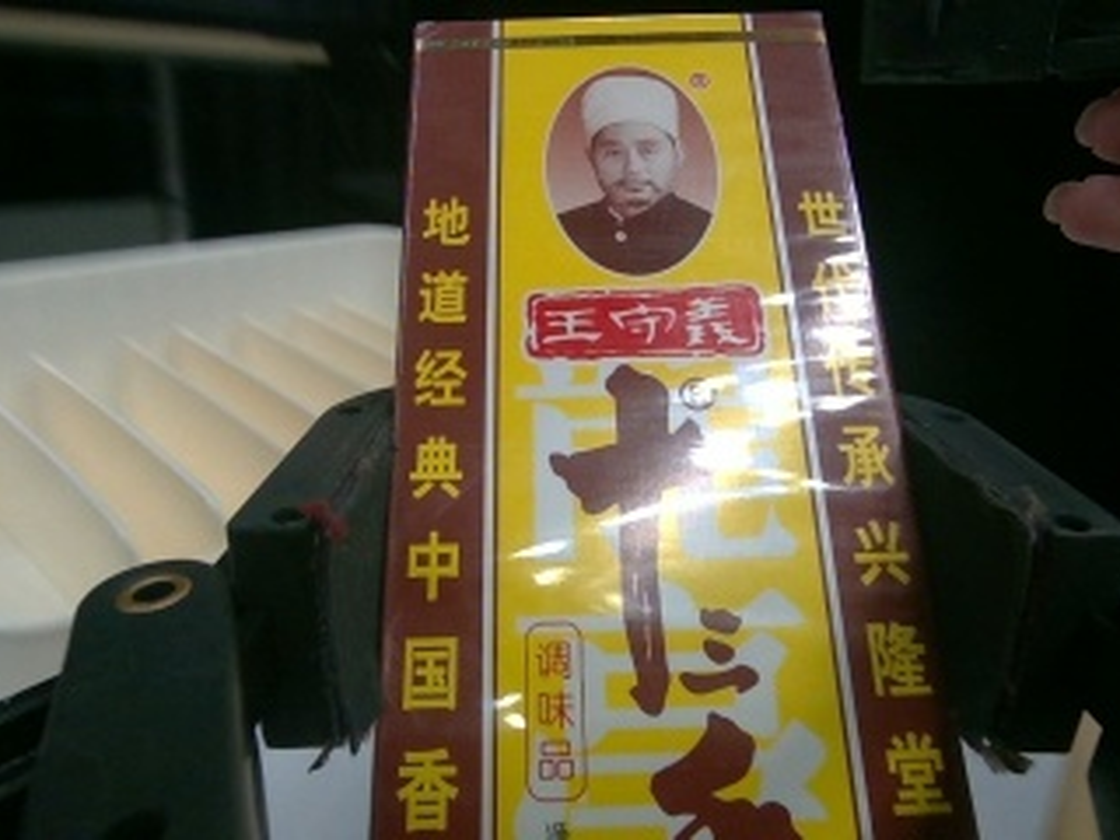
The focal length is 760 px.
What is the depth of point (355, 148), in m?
2.250
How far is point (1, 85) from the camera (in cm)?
153.5
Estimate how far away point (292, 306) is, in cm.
35.0
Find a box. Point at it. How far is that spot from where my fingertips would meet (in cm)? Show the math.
Where the fingertips would meet: pixel (635, 471), depth ≈ 11.4 cm
Box: pixel (666, 670), depth ≈ 7.1 cm
Ahead = object depth − fingertip depth = 7.1 − 11.4 = -4.3 cm
Right of the fingertips ≈ -0.1 cm
Down from the fingertips ≈ 1.6 cm
Distance = √(ahead² + right² + down²) = √((-4.3)² + (-0.1)² + 1.6²) = 4.6 cm
